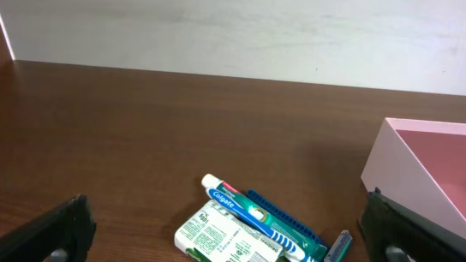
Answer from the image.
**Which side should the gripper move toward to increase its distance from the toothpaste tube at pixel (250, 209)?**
left

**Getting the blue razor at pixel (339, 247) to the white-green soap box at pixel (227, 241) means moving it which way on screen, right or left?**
left

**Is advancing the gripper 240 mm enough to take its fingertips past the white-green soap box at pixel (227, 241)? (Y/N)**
Y

